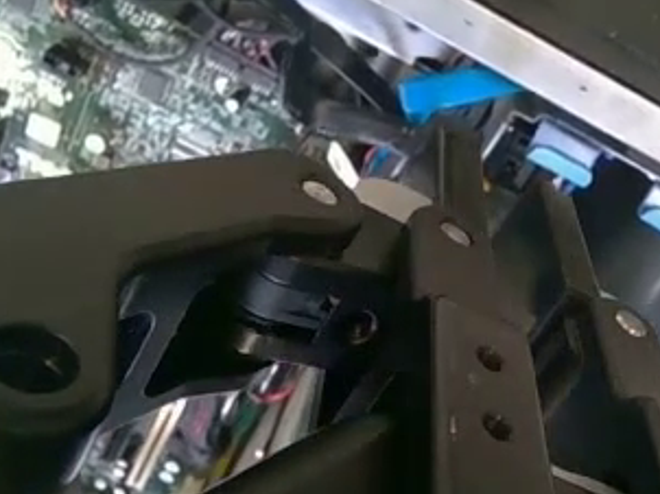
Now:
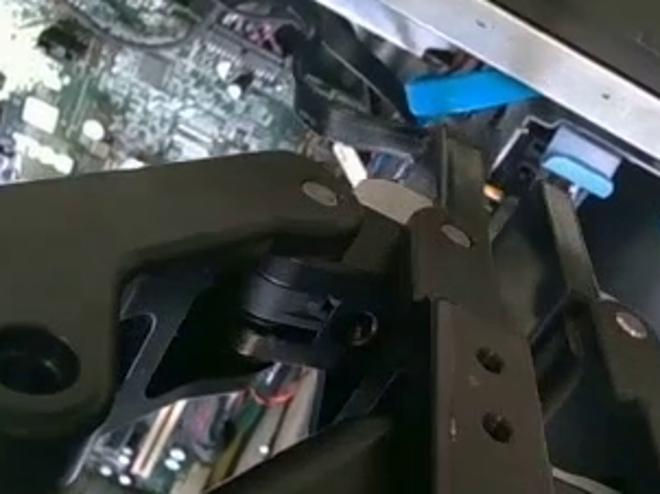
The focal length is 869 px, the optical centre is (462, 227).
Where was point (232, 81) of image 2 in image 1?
[229, 96]
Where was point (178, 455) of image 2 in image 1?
[172, 468]
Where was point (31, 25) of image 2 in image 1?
[36, 42]
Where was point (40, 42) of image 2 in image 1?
[45, 59]
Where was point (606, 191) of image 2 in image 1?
[586, 181]
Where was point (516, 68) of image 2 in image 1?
[500, 63]
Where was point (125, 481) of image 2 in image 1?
out of view
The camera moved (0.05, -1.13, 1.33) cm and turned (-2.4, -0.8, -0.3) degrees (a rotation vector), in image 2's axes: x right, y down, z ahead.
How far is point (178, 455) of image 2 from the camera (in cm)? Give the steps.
Same point in image 1: (172, 468)
Lens distortion: small
With the camera's turn undone = (172, 468) rotated by (2.4, 0.8, 0.3) degrees = (187, 427)
Parallax in y = 427 - 455 = -28 px
Pixels from centre = 427 - 227 = 200 px
Depth = (focal length · move down - pixels from centre · move ahead) / parallax = (869 · (-1.13) - 200 · 1.33) / (-28) = (-981.97 - 266) / (-28) = -1247.97 / (-28) = 44.6 cm
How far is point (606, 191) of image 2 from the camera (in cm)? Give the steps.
Same point in image 1: (586, 181)
Lens distortion: small
With the camera's turn undone = (586, 181) rotated by (2.4, 0.8, 0.3) degrees = (599, 145)
Parallax in y = 145 - 191 = -46 px
Pixels from centre = 145 - 227 = -82 px
Depth = (focal length · move down - pixels from centre · move ahead) / parallax = (869 · (-1.13) - (-82) · 1.33) / (-46) = (-981.97 - (-109.06)) / (-46) = -872.91 / (-46) = 19.0 cm
